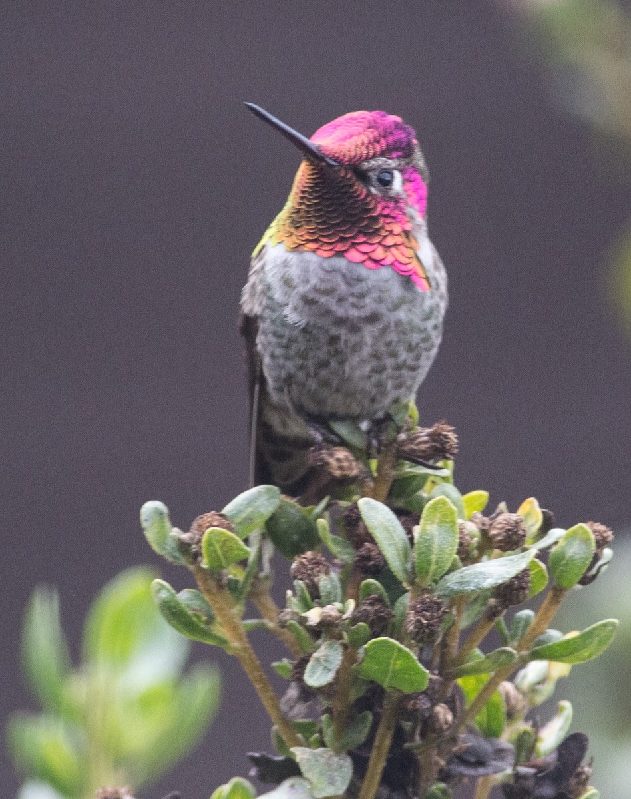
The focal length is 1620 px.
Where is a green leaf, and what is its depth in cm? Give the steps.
Location: (45, 648)
Opposite edges: (40, 586), (50, 708)
Span in the image = √((50 - 40)² + (708 - 586)²) = 122 px
Actual span ≈ 2.7 cm
Distance = focal length · actual span / span in the image = 1620 · 2.7 / 122 = 35.9 cm
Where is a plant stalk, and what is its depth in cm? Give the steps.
Location: (243, 651)
Opposite edges: (197, 564), (295, 746)
Span in the image = √((295 - 197)² + (746 - 564)²) = 207 px
Actual span ≈ 3.9 cm
Distance = focal length · actual span / span in the image = 1620 · 3.9 / 207 = 30.5 cm
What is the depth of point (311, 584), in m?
0.304
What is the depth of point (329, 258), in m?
0.437
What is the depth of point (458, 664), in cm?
30.5
